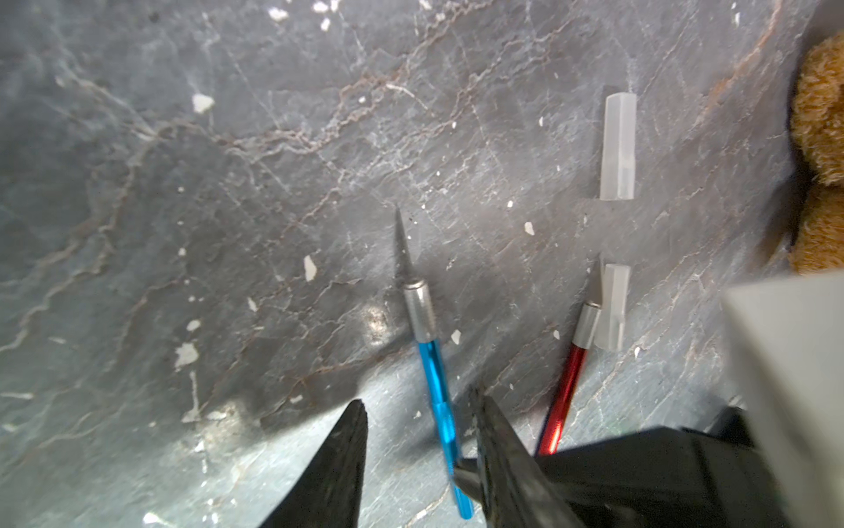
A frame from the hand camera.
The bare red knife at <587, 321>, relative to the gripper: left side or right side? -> right
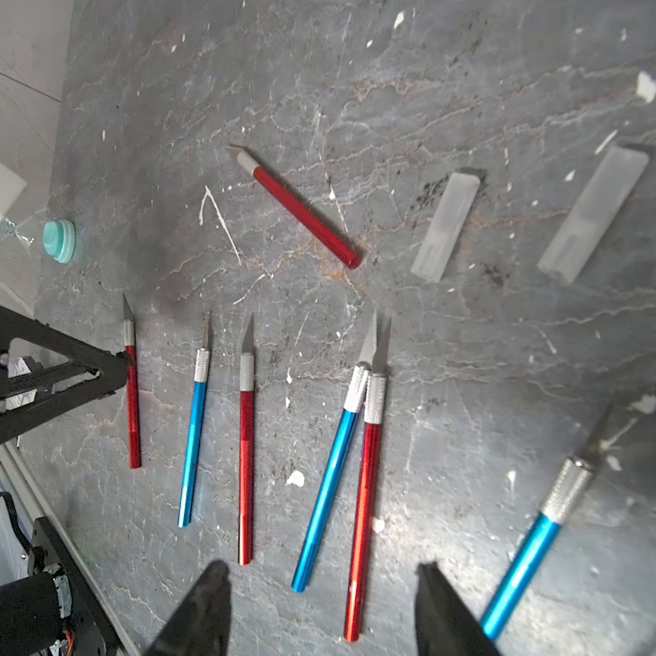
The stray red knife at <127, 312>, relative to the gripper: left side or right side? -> left
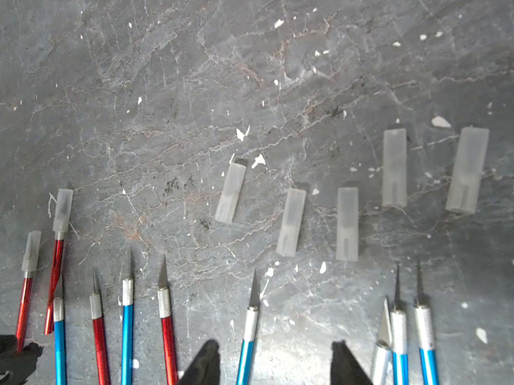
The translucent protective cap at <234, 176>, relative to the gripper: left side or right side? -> left
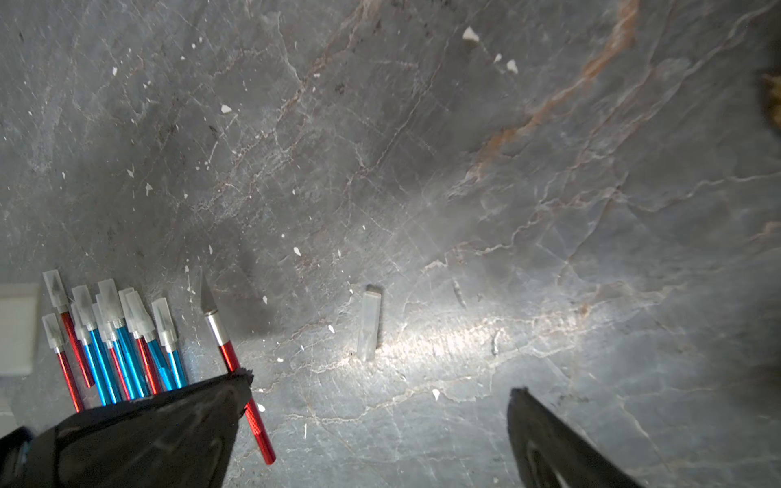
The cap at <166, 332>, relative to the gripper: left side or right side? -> left
